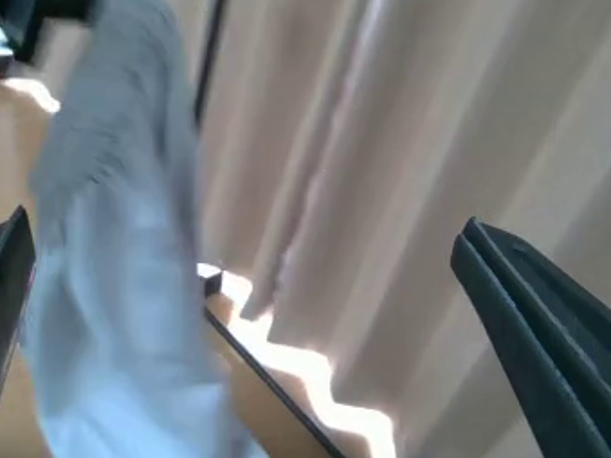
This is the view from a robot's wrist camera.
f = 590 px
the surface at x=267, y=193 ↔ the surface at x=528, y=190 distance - 18.7 inches.
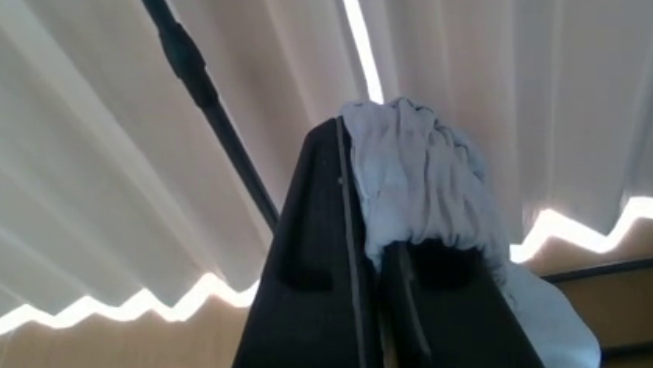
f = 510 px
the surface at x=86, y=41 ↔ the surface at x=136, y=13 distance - 3.0 inches.
